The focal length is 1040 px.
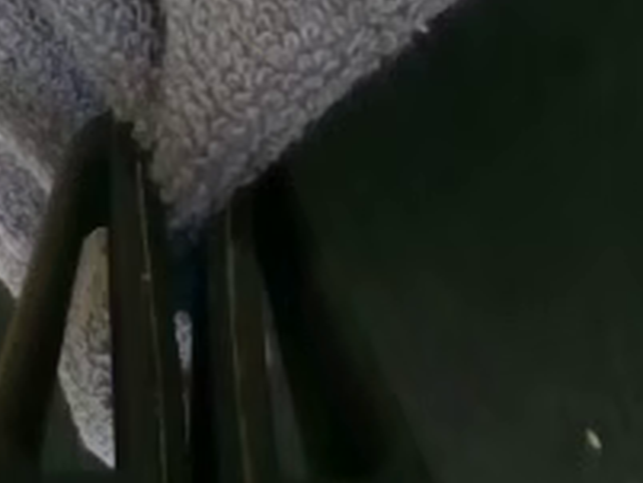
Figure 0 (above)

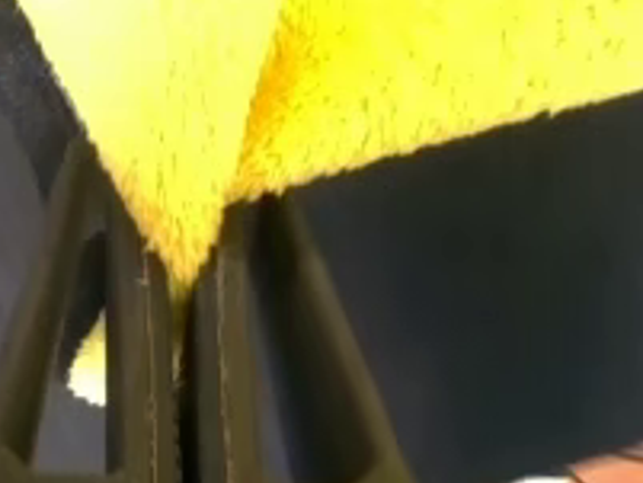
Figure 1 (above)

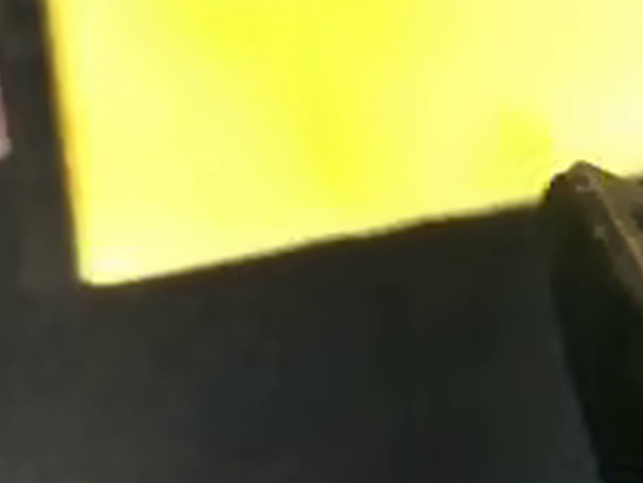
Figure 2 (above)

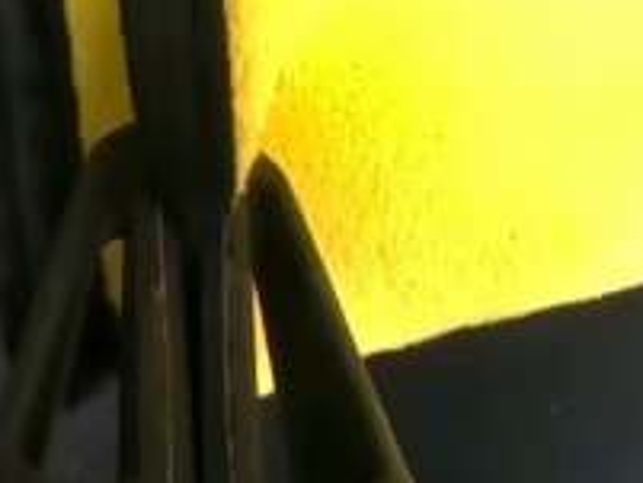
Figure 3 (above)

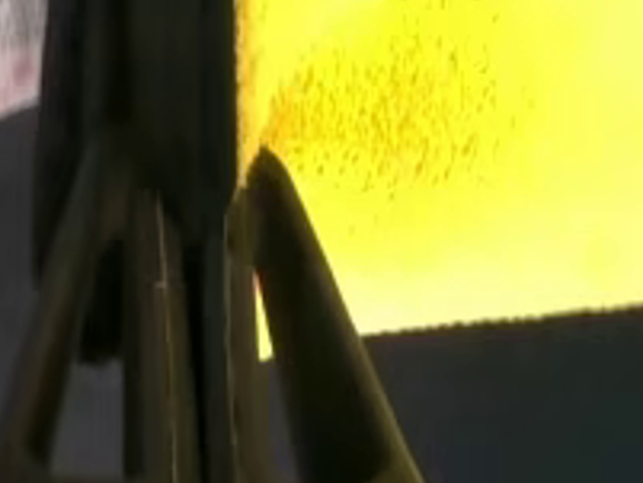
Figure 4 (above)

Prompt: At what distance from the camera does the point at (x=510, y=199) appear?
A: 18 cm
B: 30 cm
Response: A

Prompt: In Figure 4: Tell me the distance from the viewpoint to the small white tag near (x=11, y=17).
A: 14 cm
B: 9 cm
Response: A

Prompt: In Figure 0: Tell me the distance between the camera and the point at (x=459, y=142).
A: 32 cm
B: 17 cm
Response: B

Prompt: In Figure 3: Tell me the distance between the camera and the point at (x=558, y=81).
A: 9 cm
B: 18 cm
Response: B

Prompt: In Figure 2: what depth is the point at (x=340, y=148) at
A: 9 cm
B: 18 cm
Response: B

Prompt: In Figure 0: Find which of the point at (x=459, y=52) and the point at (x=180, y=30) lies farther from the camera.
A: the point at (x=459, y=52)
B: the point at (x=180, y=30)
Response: A

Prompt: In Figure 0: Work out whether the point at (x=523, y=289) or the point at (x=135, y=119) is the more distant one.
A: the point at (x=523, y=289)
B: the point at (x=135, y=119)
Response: A

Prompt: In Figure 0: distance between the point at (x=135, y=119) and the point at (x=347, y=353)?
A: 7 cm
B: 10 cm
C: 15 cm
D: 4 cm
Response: D

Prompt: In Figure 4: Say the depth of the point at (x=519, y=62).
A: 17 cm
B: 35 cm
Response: A

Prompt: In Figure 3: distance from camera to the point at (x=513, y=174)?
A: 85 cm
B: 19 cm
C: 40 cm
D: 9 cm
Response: B

